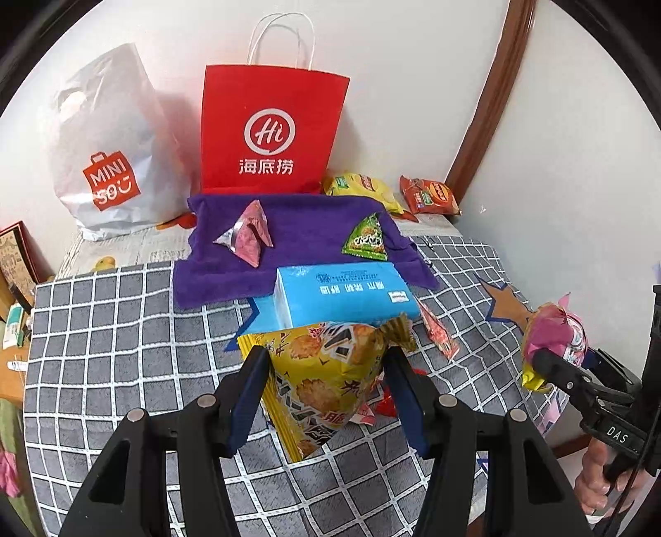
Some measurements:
closest between the spot at column 434, row 488 and the spot at column 186, row 212 - The spot at column 434, row 488.
closer: the spot at column 139, row 158 or the spot at column 407, row 478 - The spot at column 407, row 478.
the spot at column 139, row 158 distance from the spot at column 186, row 212 - 15.4 cm.
the spot at column 347, row 312 → the spot at column 147, row 270 length - 27.5 cm.
spatial distance the spot at column 326, row 331 to the spot at column 407, row 478 - 21.9 cm.
range to the spot at column 347, row 312 - 25.9 cm.
the spot at column 326, row 331-to-spot at column 147, row 270 depth gap - 18.6 cm.
